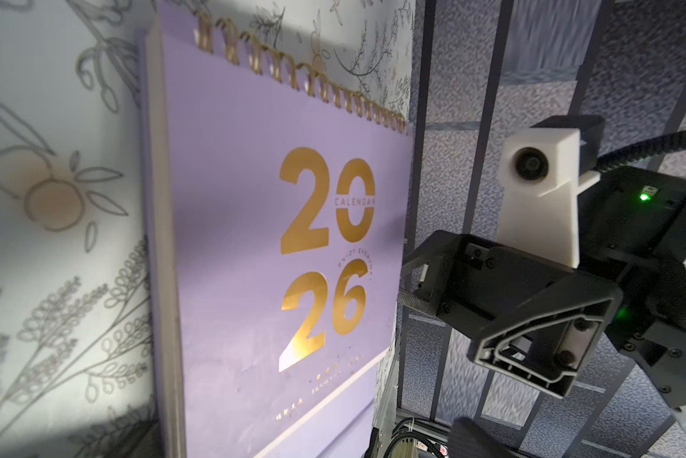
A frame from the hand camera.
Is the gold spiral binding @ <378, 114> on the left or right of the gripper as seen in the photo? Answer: Right, judging by the image.
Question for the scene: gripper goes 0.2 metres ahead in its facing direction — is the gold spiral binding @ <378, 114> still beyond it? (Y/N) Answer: N.
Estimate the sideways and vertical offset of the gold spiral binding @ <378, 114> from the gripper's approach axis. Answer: Shift 0.040 metres right and 0.082 metres up.
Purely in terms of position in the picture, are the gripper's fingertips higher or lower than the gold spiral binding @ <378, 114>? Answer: In the picture, the gripper's fingertips appear lower than the gold spiral binding @ <378, 114>.
